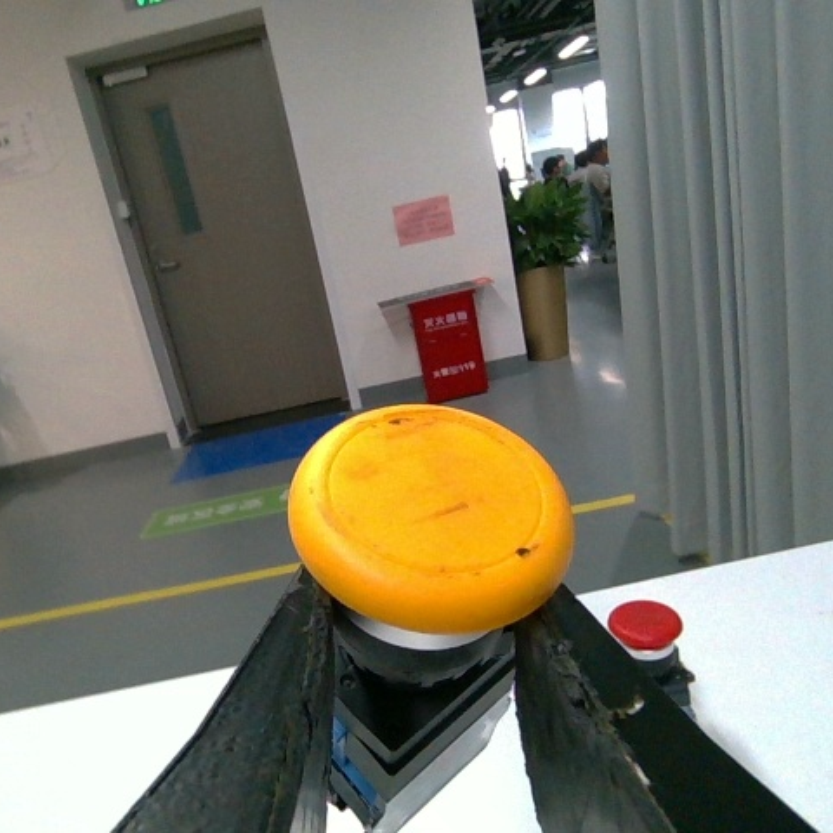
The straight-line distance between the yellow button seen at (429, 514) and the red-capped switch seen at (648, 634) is thirty-four centimetres.
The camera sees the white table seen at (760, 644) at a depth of forty-five centimetres.
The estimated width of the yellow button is four centimetres.
